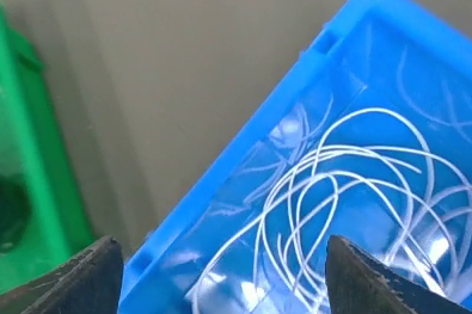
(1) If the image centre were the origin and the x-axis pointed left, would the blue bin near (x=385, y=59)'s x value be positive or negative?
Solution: Negative
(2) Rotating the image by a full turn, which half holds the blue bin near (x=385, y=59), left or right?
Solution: Right
